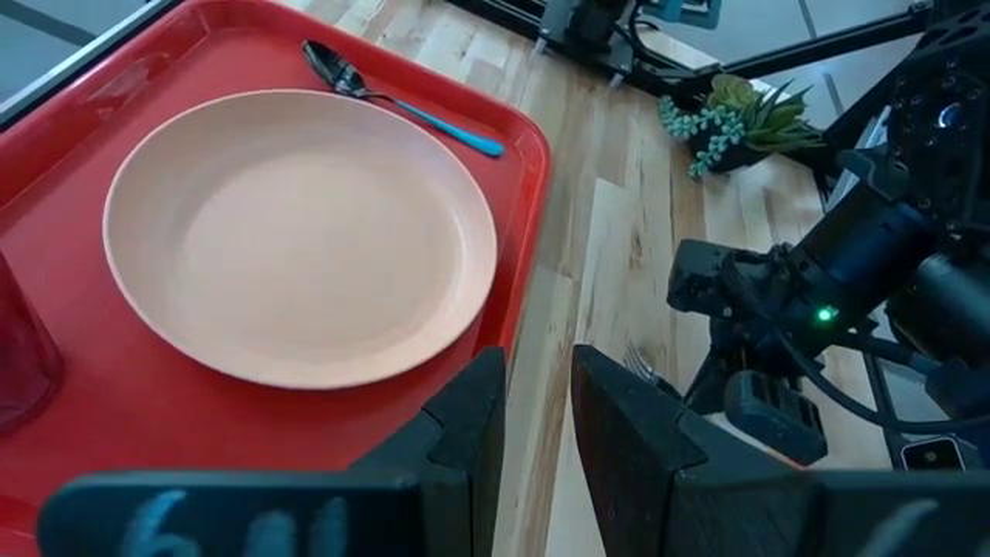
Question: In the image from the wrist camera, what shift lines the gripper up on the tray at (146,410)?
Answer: Left by 8.3 inches, down by 4.3 inches

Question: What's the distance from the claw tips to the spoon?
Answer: 17.2 inches

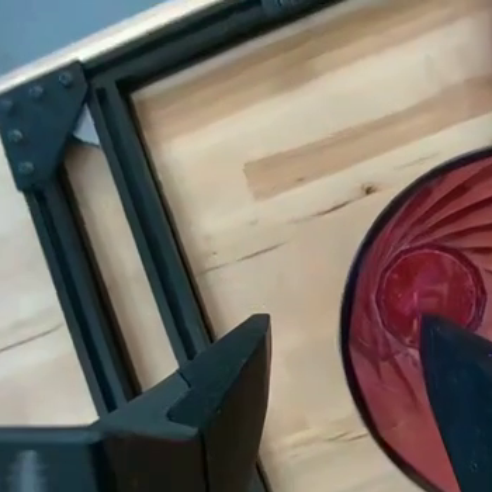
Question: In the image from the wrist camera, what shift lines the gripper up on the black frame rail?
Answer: Left by 6.7 inches, up by 1.9 inches

